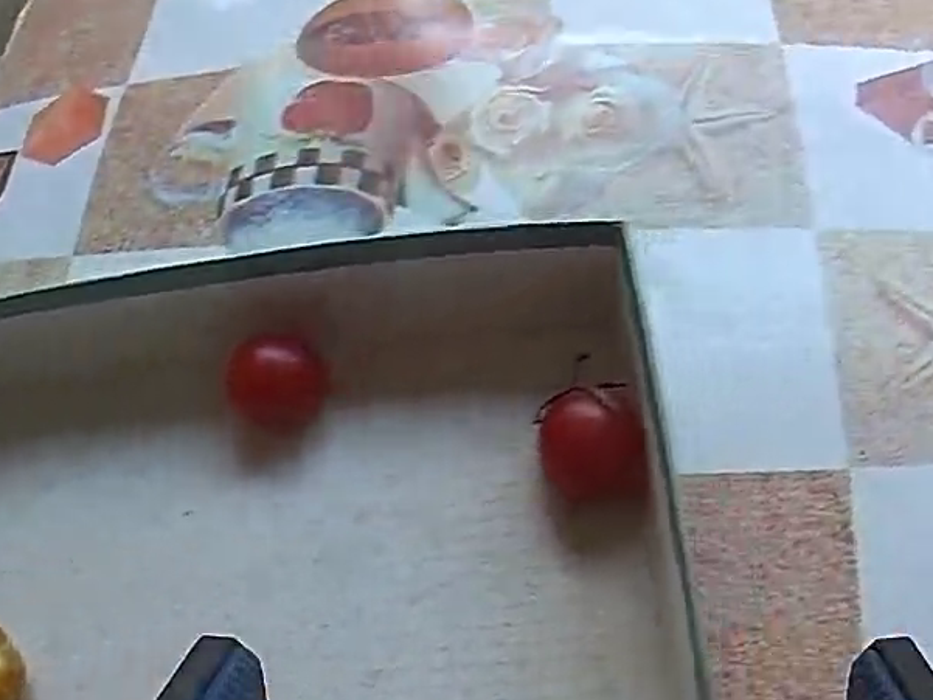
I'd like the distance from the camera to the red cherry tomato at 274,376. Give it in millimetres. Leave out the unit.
201

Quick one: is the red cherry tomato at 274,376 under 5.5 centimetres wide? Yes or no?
yes

